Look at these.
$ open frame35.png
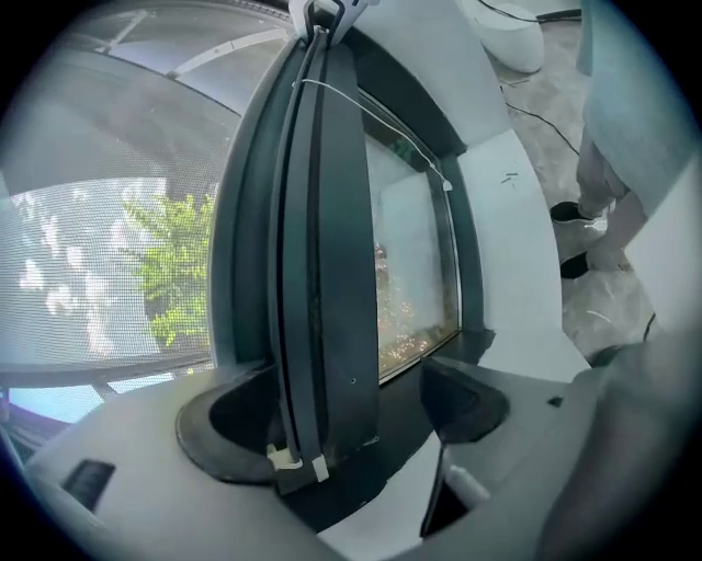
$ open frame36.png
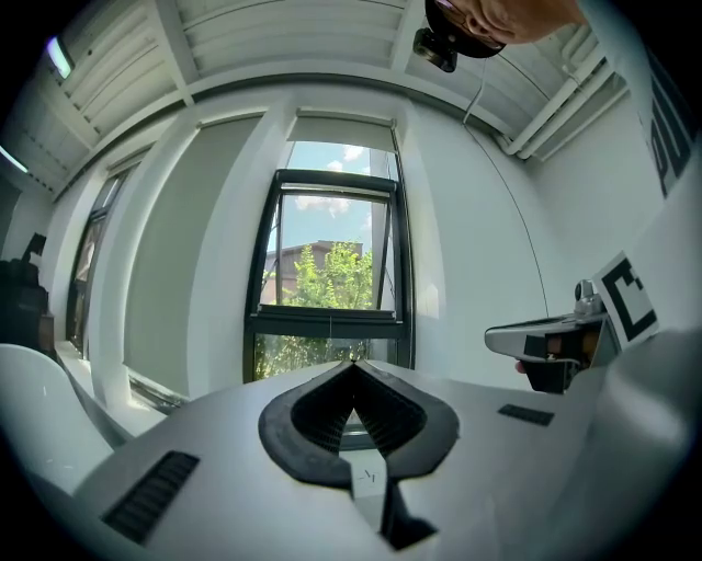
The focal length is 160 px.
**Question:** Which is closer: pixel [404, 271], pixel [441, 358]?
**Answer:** pixel [441, 358]

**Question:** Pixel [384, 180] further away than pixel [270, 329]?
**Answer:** Yep.

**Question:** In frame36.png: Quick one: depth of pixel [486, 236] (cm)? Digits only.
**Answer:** 62.5

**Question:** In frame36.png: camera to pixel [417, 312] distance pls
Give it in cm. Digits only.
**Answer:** 72.5

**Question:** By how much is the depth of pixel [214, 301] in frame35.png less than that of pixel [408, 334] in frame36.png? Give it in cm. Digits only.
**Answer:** 65.9

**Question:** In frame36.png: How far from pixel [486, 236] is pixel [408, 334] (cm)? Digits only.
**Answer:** 58.3

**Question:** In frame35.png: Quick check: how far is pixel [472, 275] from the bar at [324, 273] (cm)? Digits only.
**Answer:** 60.4

